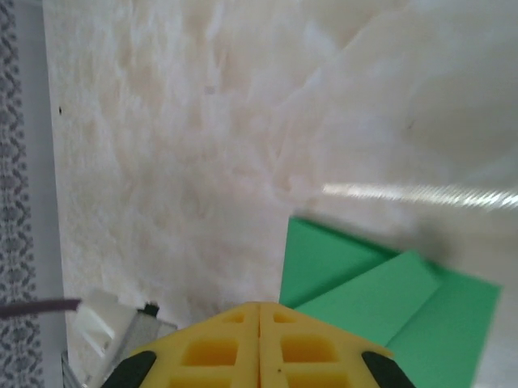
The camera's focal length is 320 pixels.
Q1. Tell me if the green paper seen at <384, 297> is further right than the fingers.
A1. yes

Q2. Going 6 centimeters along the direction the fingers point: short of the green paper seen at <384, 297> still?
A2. no

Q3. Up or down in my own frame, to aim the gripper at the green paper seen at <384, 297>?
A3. down

